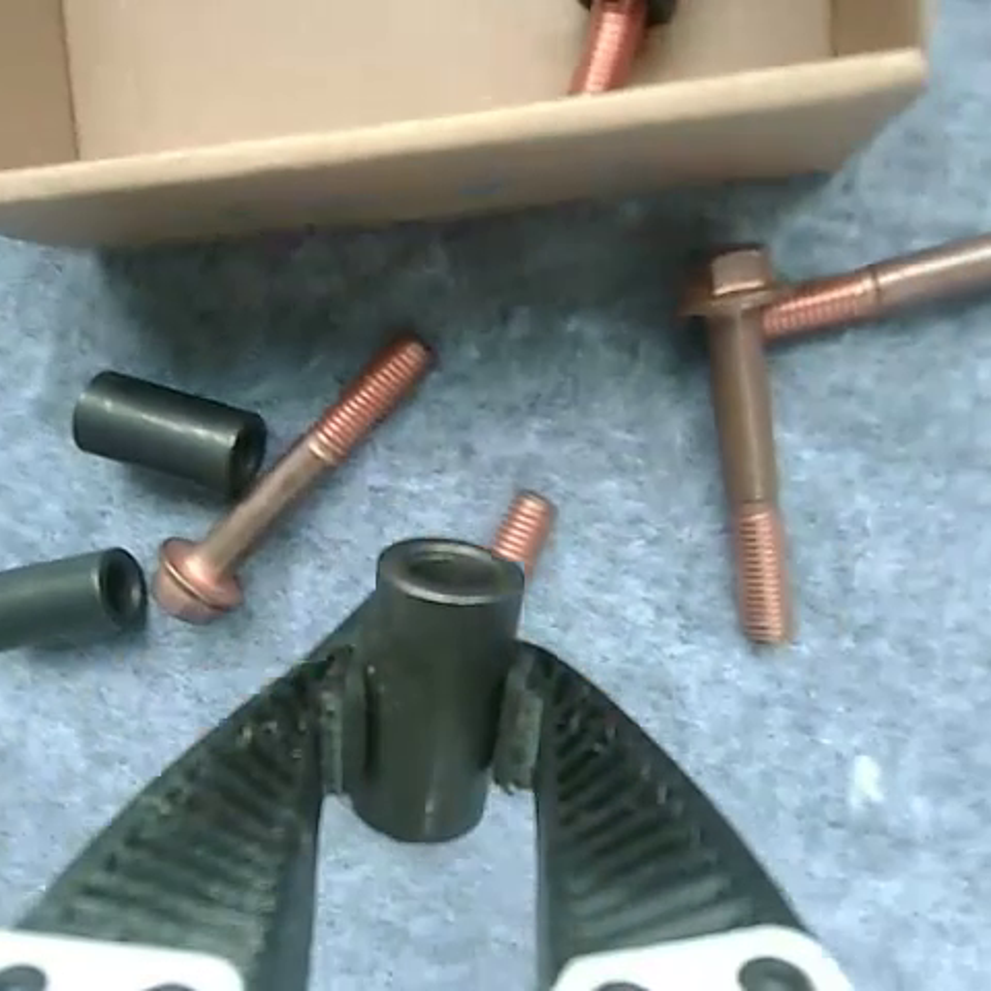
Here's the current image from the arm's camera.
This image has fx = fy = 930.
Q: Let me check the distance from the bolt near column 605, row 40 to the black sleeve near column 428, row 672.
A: It's about 11.5 cm.
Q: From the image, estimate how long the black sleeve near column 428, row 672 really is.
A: That's around 3.8 cm.
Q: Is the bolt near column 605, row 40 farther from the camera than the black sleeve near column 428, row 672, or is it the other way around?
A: The more distant is the bolt.
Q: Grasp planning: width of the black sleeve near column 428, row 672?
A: Probably around 2.0 cm.
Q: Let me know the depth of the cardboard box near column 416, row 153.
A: Around 13.3 cm.
